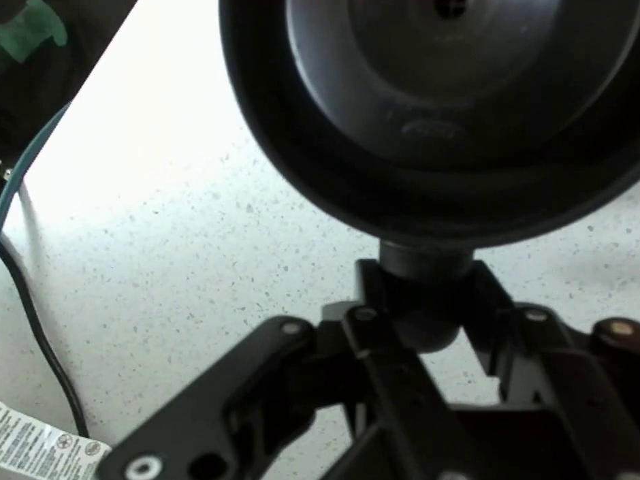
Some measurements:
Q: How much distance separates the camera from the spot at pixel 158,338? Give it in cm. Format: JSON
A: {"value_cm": 38.2}
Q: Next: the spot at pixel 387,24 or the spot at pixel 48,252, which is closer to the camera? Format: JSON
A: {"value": "spot at pixel 387,24"}
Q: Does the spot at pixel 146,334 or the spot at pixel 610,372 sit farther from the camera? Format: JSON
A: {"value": "spot at pixel 146,334"}
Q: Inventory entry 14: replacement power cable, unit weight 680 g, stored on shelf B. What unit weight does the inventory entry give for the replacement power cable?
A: The listed unit weight is 680 g.
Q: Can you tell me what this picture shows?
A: A black gripper holds the narrow part of a dark object above a white speckled surface, with a cable and a printed label off to the left.
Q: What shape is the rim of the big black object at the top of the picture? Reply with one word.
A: Round
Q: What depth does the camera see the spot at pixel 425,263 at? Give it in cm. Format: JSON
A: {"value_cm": 15.1}
